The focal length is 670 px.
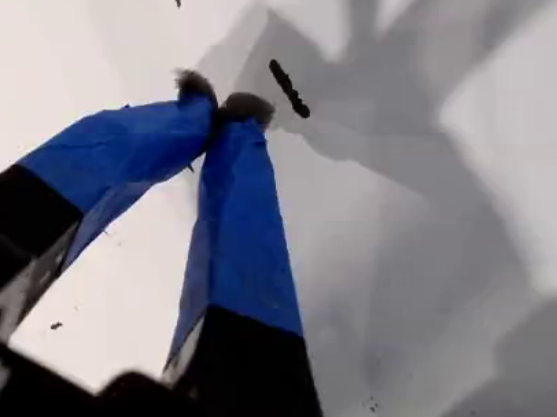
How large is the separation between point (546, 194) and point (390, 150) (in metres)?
0.032

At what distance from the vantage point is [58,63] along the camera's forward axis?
0.205m

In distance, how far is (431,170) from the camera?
5.86 inches

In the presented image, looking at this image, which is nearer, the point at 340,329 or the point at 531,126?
the point at 531,126

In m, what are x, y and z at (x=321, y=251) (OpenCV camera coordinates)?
(0.011, 0.011, 0.170)

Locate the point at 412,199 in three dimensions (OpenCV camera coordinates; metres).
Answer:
(0.029, -0.002, 0.153)

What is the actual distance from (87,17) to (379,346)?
123 mm

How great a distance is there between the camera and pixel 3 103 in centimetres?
22.8

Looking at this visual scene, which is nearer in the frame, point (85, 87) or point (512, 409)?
point (512, 409)

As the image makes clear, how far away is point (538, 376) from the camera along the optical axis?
0.151m

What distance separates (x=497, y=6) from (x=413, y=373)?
0.086 meters

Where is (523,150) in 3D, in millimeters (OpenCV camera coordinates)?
(48, -12, 138)

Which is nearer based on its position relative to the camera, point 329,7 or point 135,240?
point 329,7

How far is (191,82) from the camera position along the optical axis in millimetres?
176

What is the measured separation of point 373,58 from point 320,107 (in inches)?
0.69

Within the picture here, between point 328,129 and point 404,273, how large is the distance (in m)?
0.038

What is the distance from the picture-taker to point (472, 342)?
0.515 feet

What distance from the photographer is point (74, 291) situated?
232 mm

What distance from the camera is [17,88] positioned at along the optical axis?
0.221 meters

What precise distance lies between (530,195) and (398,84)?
0.035 metres

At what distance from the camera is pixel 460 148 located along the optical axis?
0.144 m
